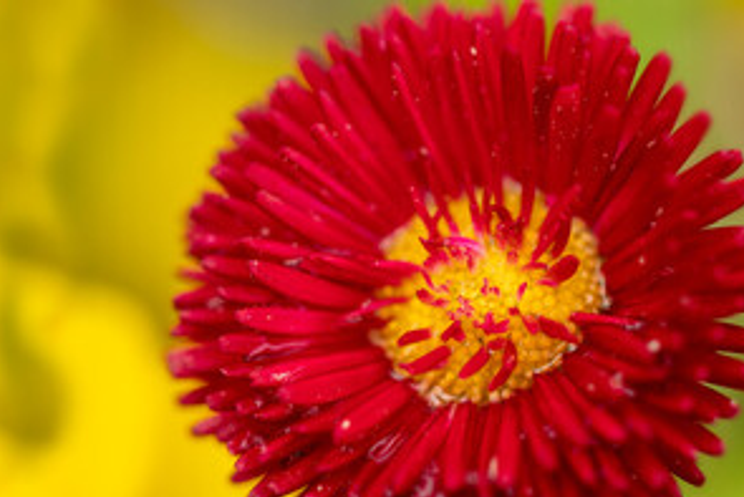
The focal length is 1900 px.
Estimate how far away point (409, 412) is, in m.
0.097
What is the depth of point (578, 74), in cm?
9.5
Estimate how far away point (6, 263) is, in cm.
14.1
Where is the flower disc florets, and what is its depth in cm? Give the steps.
Location: (488, 298)
Opposite edges: (397, 364), (586, 228)
Size in pixels = sqrt((586 - 397)^2 + (364 - 228)^2) = 233 px
Real size: about 1.2 cm
Depth = focal length * real size / size in pixels = 1900 * 1.2 / 233 = 9.8 cm
